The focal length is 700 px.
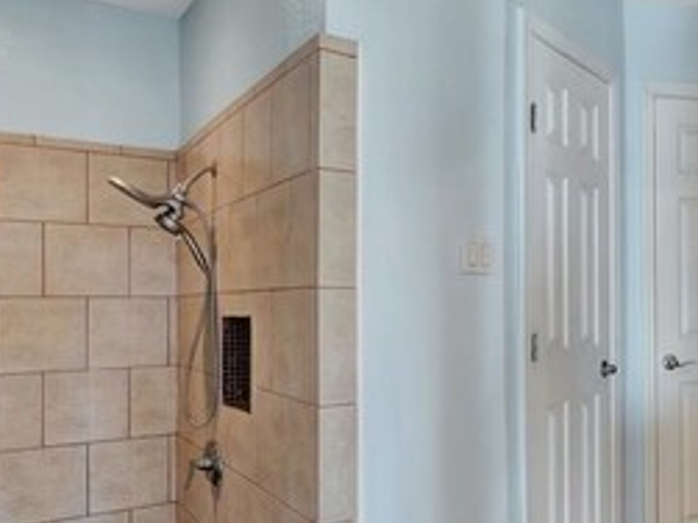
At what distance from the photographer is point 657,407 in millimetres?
2524

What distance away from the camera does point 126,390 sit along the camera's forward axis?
121 inches

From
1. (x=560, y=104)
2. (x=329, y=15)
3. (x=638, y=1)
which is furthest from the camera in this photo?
(x=638, y=1)

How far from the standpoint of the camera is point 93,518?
9.82ft

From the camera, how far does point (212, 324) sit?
8.76 ft

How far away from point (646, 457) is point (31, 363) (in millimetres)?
2342

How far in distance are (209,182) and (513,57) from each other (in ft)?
3.94

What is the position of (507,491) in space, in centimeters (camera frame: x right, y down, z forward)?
(47, 67, 196)

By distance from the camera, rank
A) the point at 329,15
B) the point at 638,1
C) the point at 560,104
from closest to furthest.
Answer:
the point at 329,15 → the point at 560,104 → the point at 638,1

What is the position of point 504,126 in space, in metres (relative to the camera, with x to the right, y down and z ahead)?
(0.47, -0.39, 2.03)

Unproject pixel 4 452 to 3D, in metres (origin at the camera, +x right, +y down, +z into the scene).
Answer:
(-1.17, 0.70, 2.94)

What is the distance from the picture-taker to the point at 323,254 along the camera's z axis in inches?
69.9

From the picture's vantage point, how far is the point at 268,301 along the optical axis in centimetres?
213

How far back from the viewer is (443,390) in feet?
6.19

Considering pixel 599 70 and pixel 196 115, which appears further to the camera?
pixel 196 115

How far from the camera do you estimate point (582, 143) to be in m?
2.37

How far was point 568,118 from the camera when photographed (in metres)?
2.30

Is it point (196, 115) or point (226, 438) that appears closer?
point (226, 438)

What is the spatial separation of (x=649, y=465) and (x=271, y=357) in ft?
5.00

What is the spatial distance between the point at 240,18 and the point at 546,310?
136 centimetres

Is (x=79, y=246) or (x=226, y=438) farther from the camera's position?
(x=79, y=246)

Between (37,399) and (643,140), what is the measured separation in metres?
2.49

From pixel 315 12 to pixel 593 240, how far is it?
1.20 meters
